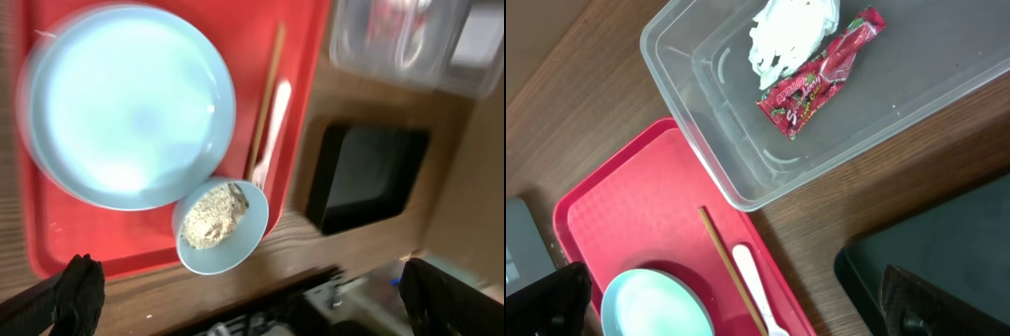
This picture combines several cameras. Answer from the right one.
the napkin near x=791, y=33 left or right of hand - right
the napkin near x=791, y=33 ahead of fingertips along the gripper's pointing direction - 9.4 in
